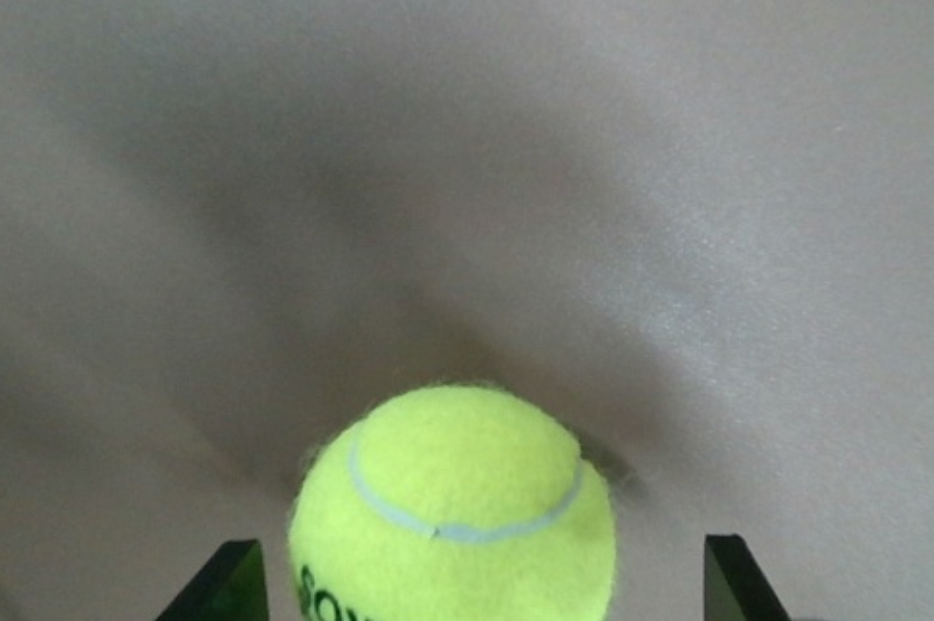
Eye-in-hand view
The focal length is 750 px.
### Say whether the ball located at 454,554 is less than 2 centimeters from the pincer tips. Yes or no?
no

